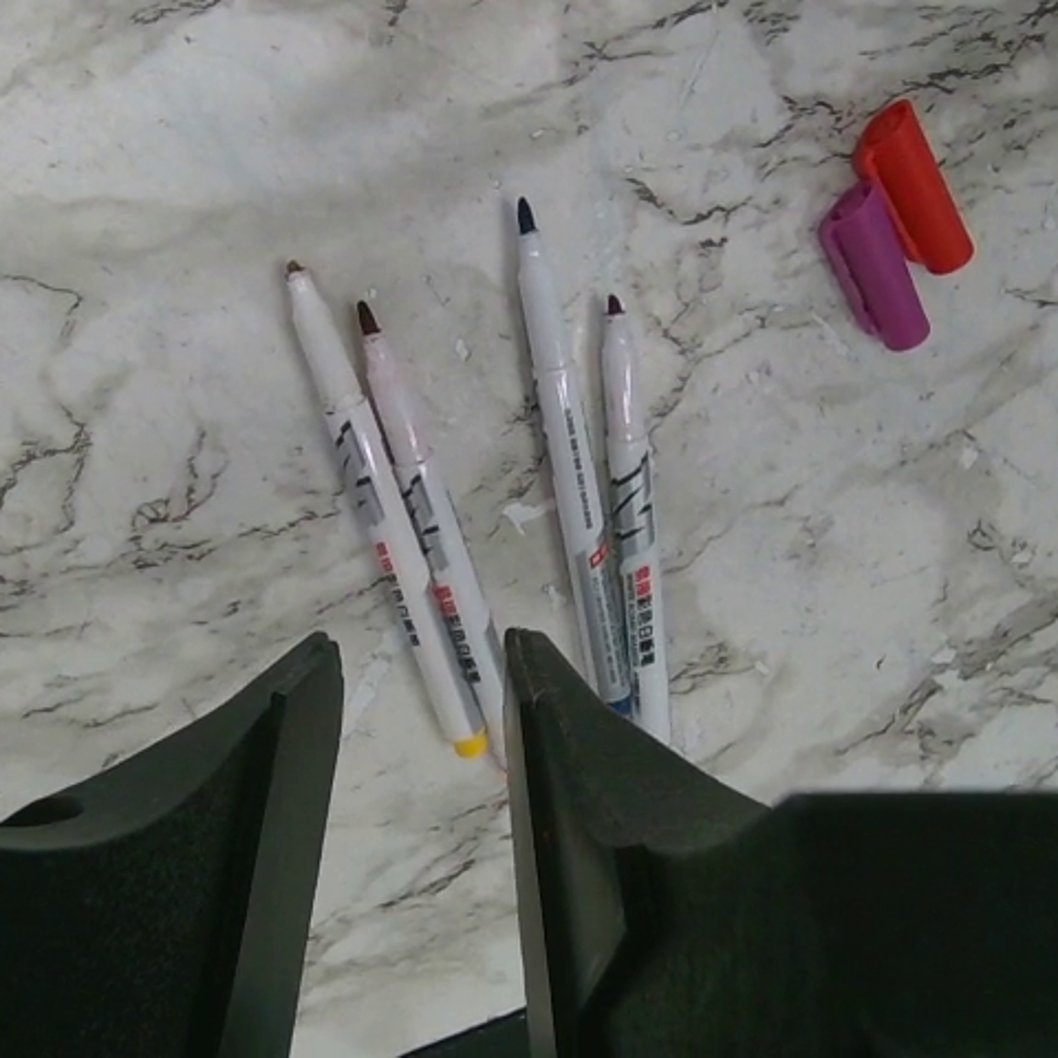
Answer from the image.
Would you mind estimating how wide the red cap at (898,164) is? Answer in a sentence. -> Edge to edge, the red cap at (898,164) spans 1.3 cm.
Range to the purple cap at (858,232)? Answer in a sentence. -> In camera coordinates, the purple cap at (858,232) has a depth of 19.6 cm.
